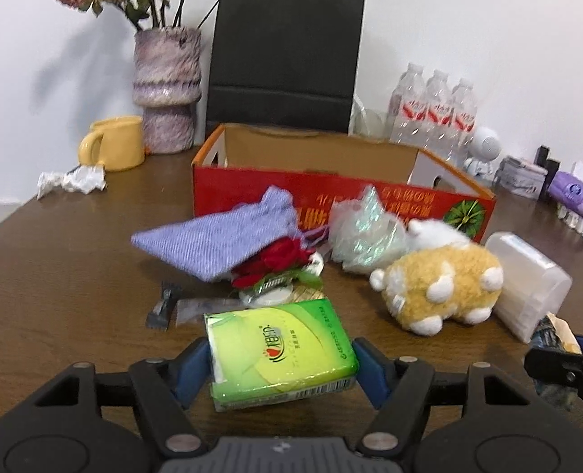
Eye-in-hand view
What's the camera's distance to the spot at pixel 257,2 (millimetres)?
482
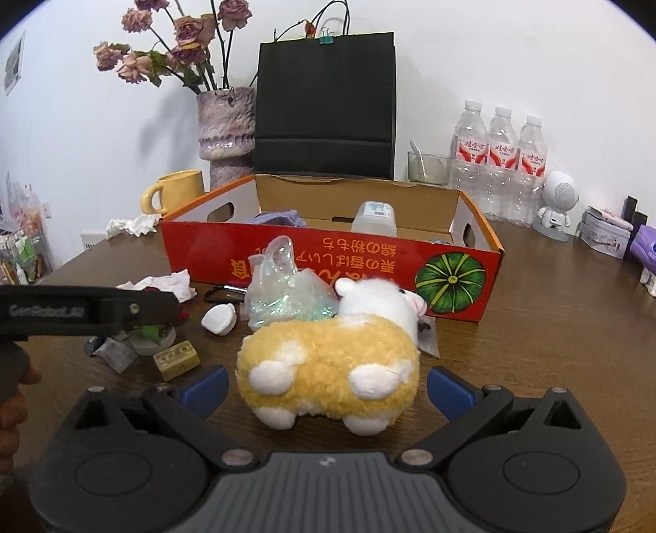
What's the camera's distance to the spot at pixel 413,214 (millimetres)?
435
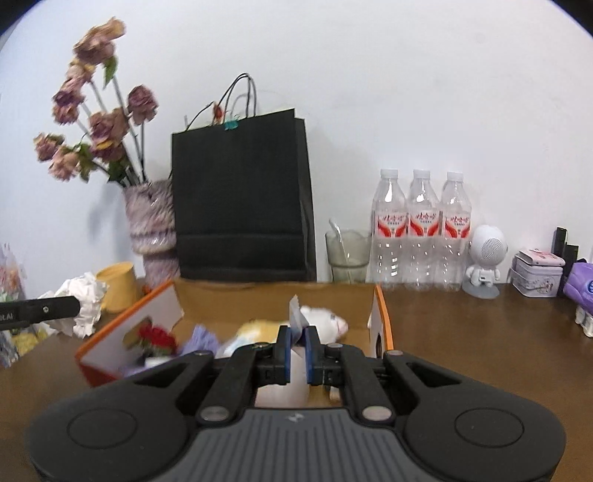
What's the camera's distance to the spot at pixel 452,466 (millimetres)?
35
